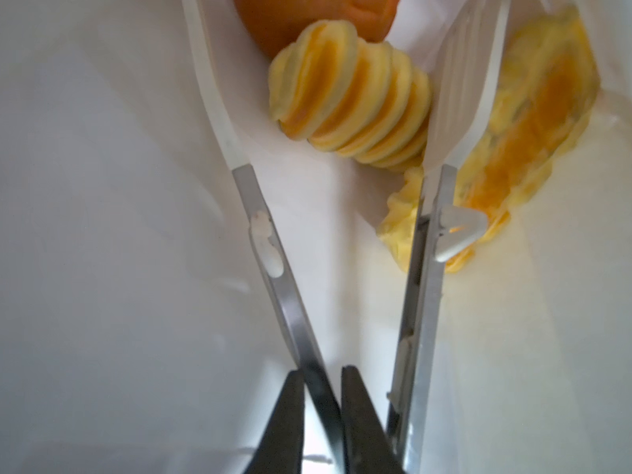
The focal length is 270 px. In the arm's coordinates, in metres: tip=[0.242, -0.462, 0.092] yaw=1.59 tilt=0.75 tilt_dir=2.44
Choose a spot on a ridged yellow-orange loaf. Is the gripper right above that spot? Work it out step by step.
Ridged yellow-orange loaf: pixel (347, 93)
Going straight down, the gripper lands at: (315, 387)
Error right in the image ~ 0.027 m
Error up in the image ~ 0.115 m
Image right, in the arm's axes = (cos(yaw), sin(yaw)) = (cos(1.59), sin(1.59)) = (-0.019, 1.000)
Image up, in the arm's axes = (-sin(yaw), cos(yaw)) = (-1.000, -0.019)
Move = error right * image right + error up * image up = 0.027 * (-0.019, 1.000) + 0.115 * (-1.000, -0.019) = (-0.116, 0.025) m
Target = tip + move = (0.242, -0.462) + (-0.116, 0.025) = (0.126, -0.437) m
Length of the move = sqrt((-0.116)**2 + 0.025**2) = 0.119 m
Lined up (within 0.02 m)? 0.119 >= 0.02, so no
